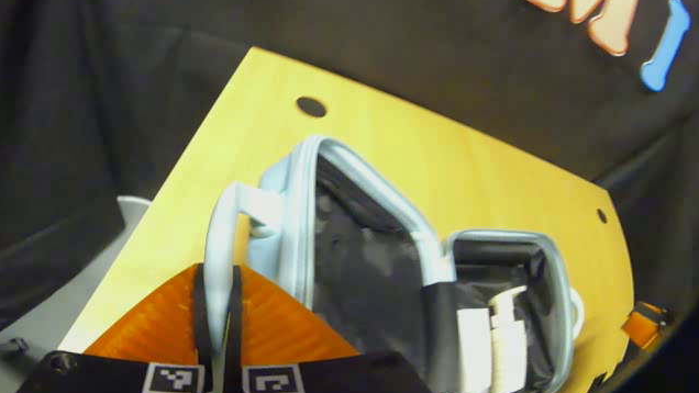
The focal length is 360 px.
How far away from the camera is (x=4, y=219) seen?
447 millimetres

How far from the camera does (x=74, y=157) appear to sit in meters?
0.58

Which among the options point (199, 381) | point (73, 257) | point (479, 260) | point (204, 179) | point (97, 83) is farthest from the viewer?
point (73, 257)

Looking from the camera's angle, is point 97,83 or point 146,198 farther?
point 146,198

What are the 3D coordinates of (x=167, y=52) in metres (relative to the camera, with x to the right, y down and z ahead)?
(-0.344, -0.317, 0.559)

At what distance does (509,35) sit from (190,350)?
711 mm

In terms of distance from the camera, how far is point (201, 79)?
631 millimetres

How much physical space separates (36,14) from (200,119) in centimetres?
44.4

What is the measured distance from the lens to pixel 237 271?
136 millimetres

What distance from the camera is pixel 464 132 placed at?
2.346ft

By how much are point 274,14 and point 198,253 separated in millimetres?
504

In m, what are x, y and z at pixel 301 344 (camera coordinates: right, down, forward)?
(-0.010, 0.050, 0.097)

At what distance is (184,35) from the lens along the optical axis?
543mm

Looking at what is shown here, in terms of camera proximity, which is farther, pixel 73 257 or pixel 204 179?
pixel 73 257

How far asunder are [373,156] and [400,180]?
0.06 metres

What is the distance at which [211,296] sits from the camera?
119 millimetres

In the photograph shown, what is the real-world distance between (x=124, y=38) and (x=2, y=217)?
0.50 metres

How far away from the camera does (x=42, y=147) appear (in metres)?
0.47

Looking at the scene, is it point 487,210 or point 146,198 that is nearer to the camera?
point 487,210

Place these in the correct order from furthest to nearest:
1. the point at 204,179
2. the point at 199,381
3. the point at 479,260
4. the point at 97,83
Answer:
the point at 97,83
the point at 479,260
the point at 204,179
the point at 199,381

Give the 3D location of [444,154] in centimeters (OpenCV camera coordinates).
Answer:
(17.7, -7.8, 62.8)

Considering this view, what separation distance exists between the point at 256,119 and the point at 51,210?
1.799 ft

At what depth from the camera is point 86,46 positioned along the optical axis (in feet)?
1.51
